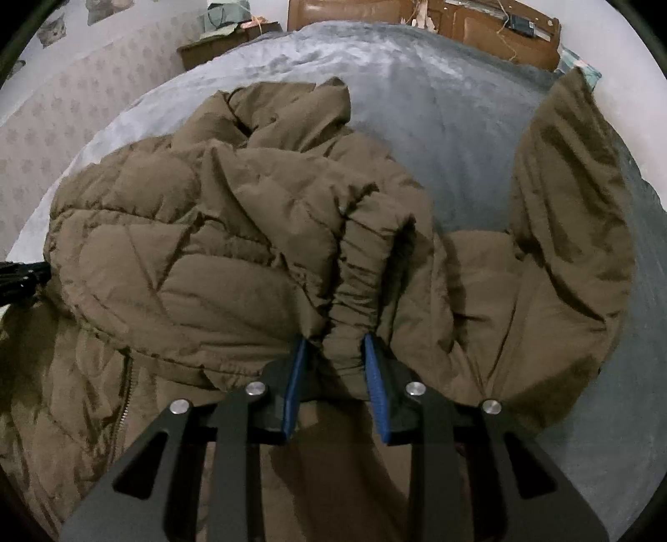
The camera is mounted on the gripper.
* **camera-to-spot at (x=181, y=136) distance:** 20 cm
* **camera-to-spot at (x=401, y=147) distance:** 26 cm
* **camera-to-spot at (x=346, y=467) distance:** 10 cm
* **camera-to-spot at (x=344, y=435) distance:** 11 cm
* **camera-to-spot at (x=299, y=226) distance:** 13 cm
